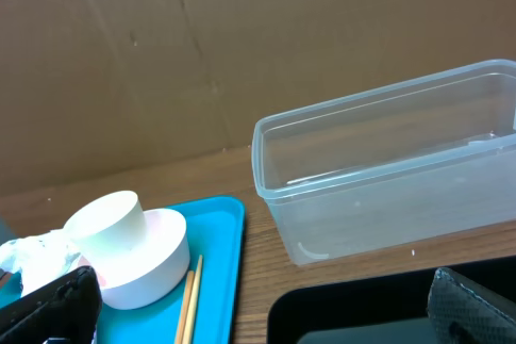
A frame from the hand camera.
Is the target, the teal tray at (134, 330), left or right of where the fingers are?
Should be left.
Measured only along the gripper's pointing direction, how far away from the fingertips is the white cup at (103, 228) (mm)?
Roughly 194 millimeters.
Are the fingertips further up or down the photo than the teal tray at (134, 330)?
In the photo, the fingertips appear further up.
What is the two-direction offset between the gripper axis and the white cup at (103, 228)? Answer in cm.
Move 15.1 centimeters to the left and 12.2 centimeters down.
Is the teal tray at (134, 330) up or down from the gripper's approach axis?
Go down.
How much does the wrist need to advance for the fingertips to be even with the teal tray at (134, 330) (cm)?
15.6 centimeters forward.
